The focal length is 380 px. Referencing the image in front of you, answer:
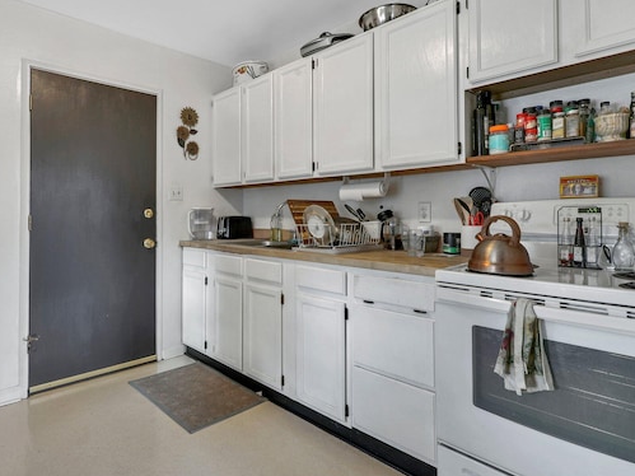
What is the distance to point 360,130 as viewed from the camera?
2.19m

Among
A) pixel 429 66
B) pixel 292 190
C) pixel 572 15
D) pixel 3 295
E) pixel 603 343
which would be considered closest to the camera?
pixel 603 343

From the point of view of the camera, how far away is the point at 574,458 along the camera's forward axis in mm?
1179

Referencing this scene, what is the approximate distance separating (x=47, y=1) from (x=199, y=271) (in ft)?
6.62

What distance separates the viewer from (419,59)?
1.93 meters

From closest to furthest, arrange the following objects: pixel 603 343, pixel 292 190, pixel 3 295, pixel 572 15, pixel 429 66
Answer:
1. pixel 603 343
2. pixel 572 15
3. pixel 429 66
4. pixel 3 295
5. pixel 292 190

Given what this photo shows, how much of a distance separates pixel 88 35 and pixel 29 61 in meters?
0.45

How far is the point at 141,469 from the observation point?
1.71 metres

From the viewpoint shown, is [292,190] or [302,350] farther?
[292,190]

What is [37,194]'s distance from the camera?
2.35 meters

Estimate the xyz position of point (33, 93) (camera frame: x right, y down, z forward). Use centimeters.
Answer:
(-182, -93, 232)

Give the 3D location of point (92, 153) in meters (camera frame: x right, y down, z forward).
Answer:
(-1.57, -0.59, 2.56)

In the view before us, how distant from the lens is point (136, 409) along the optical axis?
222cm

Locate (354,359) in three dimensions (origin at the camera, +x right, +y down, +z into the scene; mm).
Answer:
(171, 578, 1863)

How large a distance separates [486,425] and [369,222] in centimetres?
137

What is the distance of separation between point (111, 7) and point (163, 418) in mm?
2568

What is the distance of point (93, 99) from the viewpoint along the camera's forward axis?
2568 millimetres

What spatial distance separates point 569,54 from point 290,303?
66.3 inches

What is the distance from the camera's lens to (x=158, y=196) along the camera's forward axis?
293 cm

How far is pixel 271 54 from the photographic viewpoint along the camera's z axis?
10.3 ft

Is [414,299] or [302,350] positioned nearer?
[414,299]

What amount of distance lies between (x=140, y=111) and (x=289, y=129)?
1.19 m

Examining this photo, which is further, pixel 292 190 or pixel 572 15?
pixel 292 190
